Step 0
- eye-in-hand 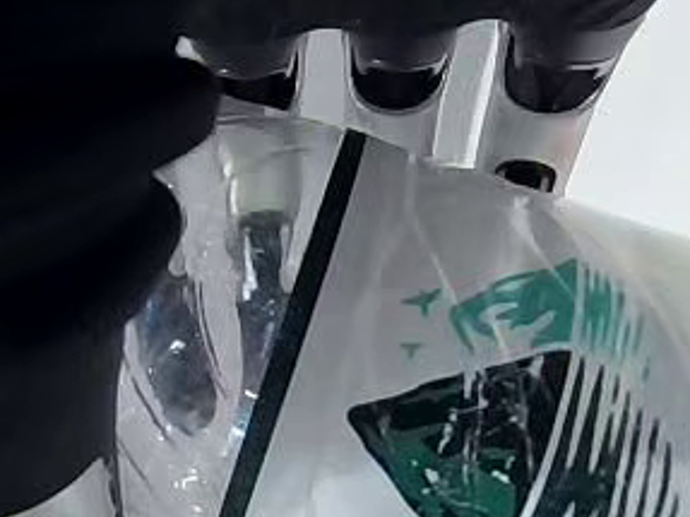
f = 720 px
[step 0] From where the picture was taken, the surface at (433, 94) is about 15.2 cm away.
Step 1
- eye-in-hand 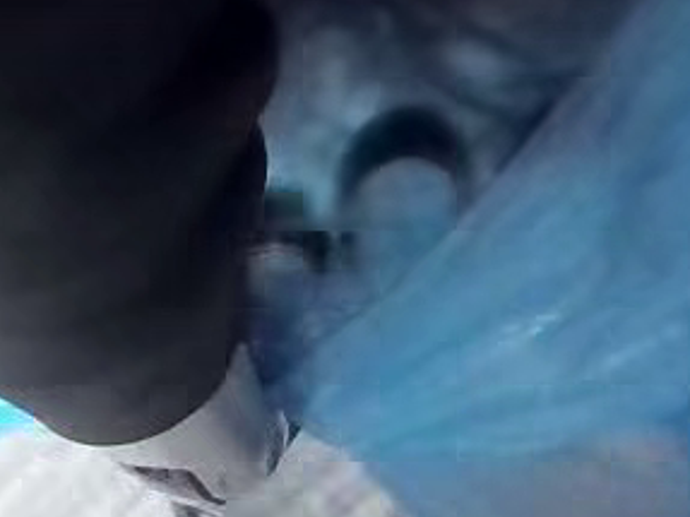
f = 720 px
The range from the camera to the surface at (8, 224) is 9.1 cm.
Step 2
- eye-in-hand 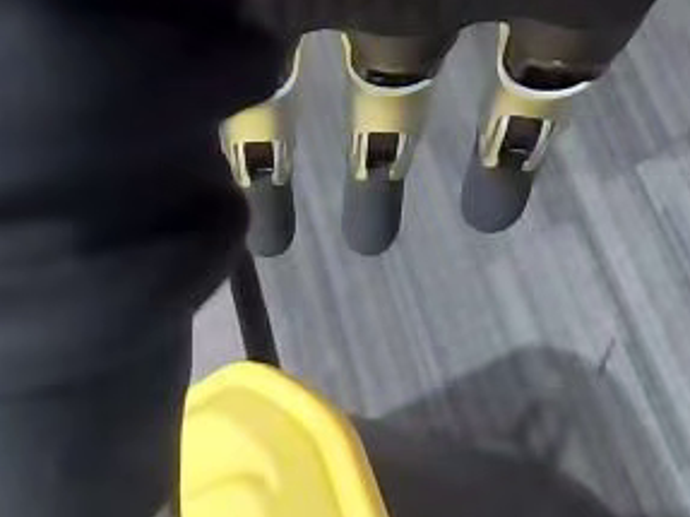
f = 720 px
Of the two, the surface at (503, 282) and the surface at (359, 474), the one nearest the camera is the surface at (359, 474).
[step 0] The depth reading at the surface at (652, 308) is 9.5 cm.
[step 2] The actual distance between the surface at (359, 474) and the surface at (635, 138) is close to 52.3 cm.
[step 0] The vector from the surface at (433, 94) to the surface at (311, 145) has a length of 6.1 cm.
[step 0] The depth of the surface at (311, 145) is 9.7 cm.
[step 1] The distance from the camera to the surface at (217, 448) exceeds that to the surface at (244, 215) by 2.9 cm.
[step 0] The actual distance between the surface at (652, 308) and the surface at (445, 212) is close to 2.9 cm.
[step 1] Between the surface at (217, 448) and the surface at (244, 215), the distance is 4.9 cm.
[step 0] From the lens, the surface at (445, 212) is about 9.5 cm away.
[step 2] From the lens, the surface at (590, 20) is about 11.5 cm away.
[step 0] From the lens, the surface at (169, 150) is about 5.5 cm away.
